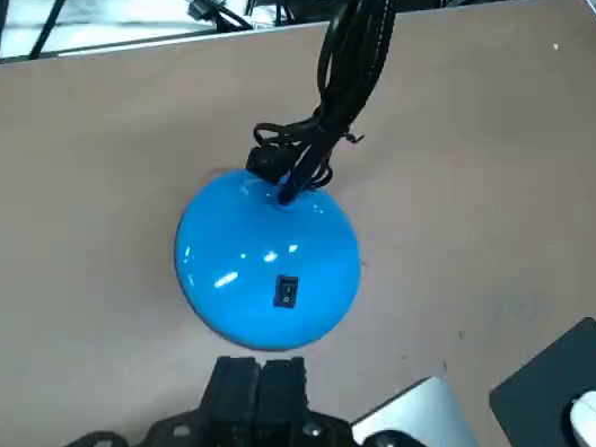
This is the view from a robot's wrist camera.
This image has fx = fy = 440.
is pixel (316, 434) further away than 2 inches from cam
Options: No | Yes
Yes

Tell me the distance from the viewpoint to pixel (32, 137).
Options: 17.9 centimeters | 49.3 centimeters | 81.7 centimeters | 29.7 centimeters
29.7 centimeters

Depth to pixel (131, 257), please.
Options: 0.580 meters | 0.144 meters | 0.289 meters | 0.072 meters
0.289 meters

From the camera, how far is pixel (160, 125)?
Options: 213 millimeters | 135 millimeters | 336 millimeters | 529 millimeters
336 millimeters

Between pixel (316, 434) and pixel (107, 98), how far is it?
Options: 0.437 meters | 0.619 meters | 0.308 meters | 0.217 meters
0.308 meters

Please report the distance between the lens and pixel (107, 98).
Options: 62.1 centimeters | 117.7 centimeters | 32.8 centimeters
32.8 centimeters

